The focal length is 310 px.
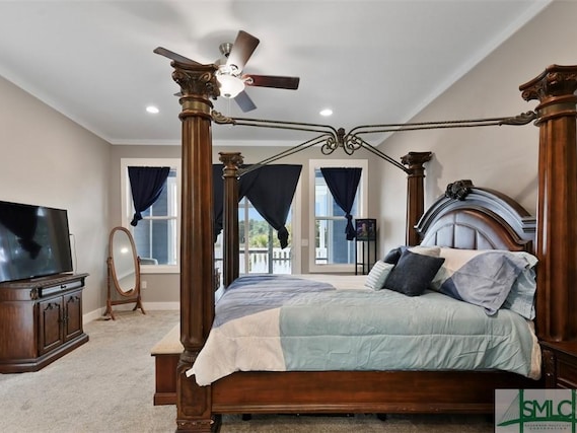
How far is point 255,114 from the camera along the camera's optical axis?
4081mm

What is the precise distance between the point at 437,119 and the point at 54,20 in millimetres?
3623

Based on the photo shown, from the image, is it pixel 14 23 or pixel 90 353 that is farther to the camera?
pixel 90 353

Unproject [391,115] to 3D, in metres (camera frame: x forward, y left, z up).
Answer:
(4.15, -1.37, 1.35)

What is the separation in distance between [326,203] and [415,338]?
374 centimetres

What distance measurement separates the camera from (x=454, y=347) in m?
1.86

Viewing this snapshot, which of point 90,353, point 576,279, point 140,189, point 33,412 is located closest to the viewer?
point 576,279

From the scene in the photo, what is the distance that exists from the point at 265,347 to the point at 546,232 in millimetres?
1754

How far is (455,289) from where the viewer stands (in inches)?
86.0

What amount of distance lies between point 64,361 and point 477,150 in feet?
14.6

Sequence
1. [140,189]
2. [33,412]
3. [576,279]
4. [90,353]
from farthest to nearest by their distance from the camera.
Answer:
[140,189] > [90,353] > [33,412] > [576,279]

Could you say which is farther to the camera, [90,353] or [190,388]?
[90,353]

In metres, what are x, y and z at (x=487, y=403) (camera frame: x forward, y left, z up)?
(1.93, -1.21, -1.14)

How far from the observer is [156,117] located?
4.08 m

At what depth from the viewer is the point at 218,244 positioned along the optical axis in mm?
5331

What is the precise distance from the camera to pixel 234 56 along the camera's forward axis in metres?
2.25

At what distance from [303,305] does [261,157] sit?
12.2 feet

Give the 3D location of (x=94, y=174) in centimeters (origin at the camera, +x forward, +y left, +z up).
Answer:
(459, 300, 64)

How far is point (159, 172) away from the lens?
16.8 ft

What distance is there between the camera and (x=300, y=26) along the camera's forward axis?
7.65 ft

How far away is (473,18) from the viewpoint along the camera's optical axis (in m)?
2.30

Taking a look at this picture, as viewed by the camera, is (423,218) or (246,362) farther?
(423,218)

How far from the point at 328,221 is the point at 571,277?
12.5 ft
